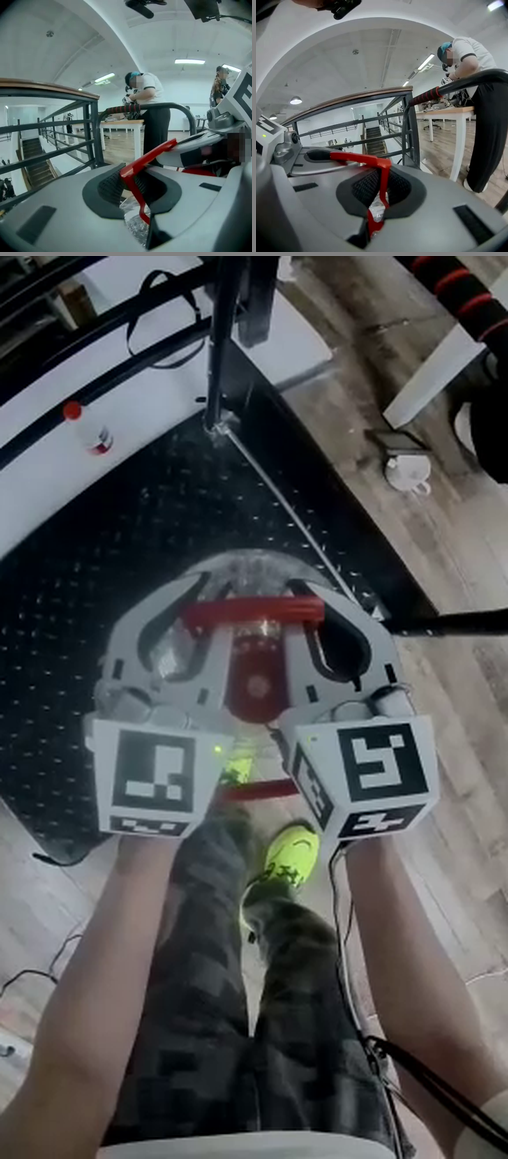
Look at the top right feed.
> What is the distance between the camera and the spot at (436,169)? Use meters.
Approx. 0.78 m
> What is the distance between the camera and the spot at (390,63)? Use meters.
Approx. 3.21 m
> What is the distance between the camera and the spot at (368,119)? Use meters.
Approx. 0.64 m
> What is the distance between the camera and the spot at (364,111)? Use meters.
Approx. 7.09 m
